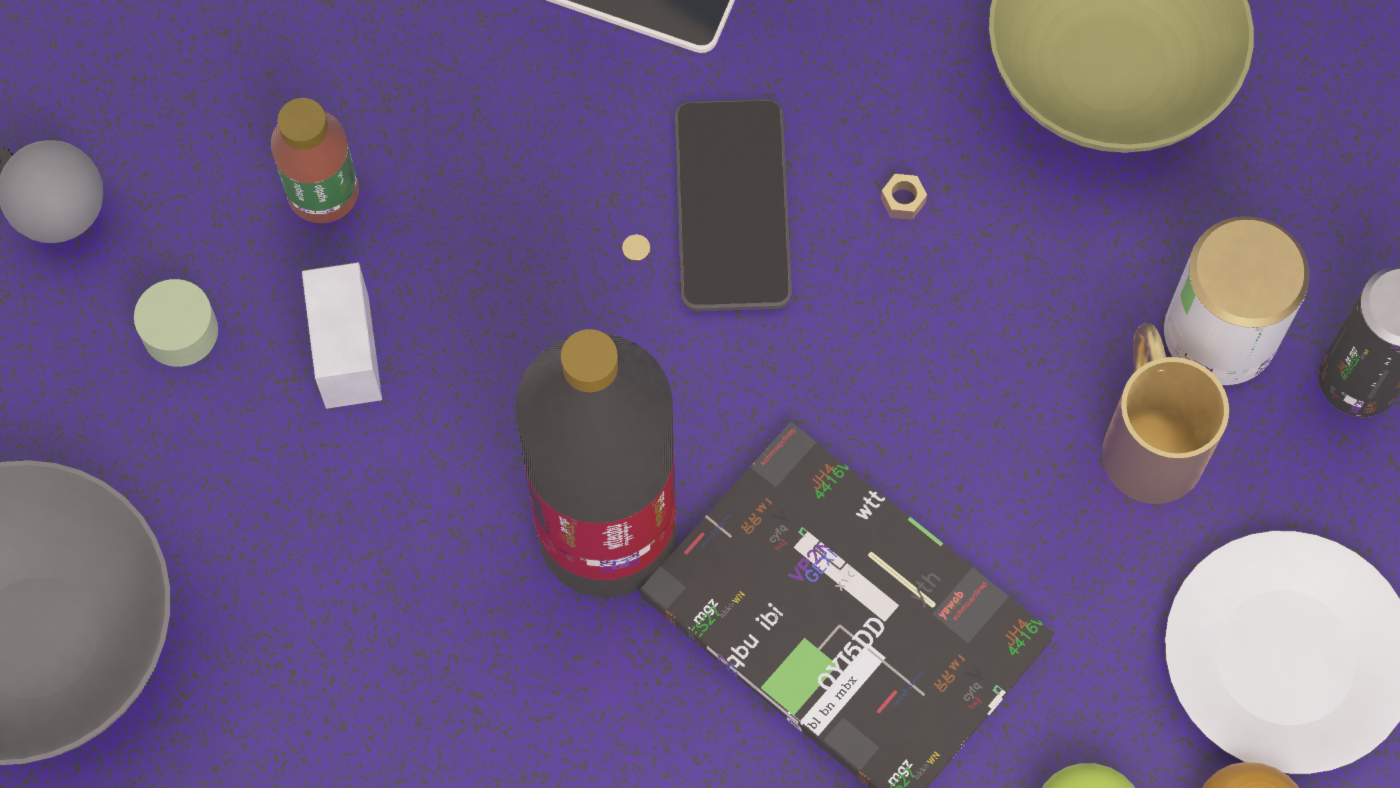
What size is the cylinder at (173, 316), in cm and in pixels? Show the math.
Physical size: about 5.5 cm
Edges: (157, 284), (195, 361)
Apparent size = sqrt((195 - 157)^2 + (361 - 284)^2) = 86 px
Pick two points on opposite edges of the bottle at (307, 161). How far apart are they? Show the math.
Physical size: about 4.7 cm
Edges: (278, 170), (349, 150)
Apparent size = sqrt((349 - 278)^2 + (170 - 150)^2) = 74 px
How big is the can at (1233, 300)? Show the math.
Physical size: about 10.4 cm
Edges: (1200, 364), (1274, 223)
Apparent size = sqrt((1274 - 1200)^2 + (364 - 223)^2) = 159 px
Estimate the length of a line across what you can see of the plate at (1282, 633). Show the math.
Physical size: about 15.2 cm
Edges: (1282, 531), (1282, 771)
Apparent size = 771 - 531 = 240 px
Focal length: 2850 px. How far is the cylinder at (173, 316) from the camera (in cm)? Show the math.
Depth = focal length * physical size / apparent size = 2850 * 5.5 / 86 = 182.3 cm
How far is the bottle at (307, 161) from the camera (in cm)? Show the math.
Depth = focal length * physical size / apparent size = 2850 * 4.7 / 74 = 181.0 cm
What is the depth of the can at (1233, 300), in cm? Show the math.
Depth = focal length * physical size / apparent size = 2850 * 10.4 / 159 = 186.4 cm
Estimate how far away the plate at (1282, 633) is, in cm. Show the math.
Depth = focal length * physical size / apparent size = 2850 * 15.2 / 240 = 180.5 cm
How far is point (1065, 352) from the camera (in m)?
1.85
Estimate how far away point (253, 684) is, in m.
1.77
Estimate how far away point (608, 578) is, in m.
1.75
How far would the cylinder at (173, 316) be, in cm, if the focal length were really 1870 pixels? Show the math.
Depth = focal length * physical size / apparent size = 1870 * 5.5 / 86 = 119.6 cm
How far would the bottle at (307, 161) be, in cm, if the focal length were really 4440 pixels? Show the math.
Depth = focal length * physical size / apparent size = 4440 * 4.7 / 74 = 282.0 cm
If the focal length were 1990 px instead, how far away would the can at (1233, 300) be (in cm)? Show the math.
Depth = focal length * physical size / apparent size = 1990 * 10.4 / 159 = 130.2 cm
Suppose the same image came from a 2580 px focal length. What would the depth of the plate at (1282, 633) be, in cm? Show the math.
Depth = focal length * physical size / apparent size = 2580 * 15.2 / 240 = 163.4 cm
